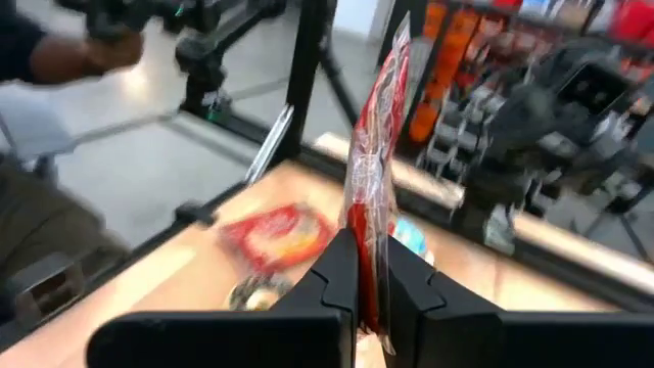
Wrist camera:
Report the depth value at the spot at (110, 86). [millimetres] around 2653 millimetres
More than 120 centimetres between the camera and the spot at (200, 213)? no
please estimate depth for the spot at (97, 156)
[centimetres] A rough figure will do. around 186 centimetres
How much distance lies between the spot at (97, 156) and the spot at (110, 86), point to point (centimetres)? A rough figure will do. around 111 centimetres
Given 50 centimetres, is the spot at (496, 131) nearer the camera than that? yes
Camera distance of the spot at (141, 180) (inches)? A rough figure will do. around 70 inches
